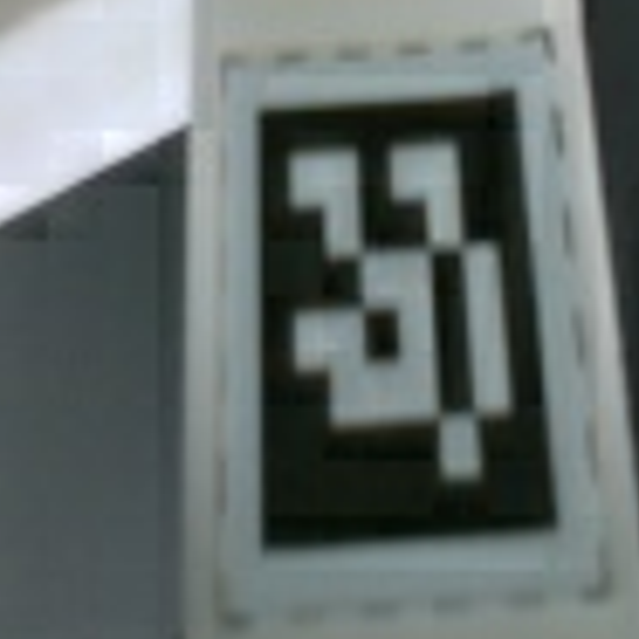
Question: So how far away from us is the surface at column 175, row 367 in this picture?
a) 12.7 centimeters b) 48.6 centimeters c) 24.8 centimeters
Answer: c

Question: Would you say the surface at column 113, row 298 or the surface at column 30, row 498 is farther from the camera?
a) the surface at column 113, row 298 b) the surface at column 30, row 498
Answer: b

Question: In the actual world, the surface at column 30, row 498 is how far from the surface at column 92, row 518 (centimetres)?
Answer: 1.6 centimeters

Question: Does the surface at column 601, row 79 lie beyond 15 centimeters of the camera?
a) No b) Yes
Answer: b

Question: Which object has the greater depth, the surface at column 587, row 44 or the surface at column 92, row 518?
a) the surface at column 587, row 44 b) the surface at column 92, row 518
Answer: b

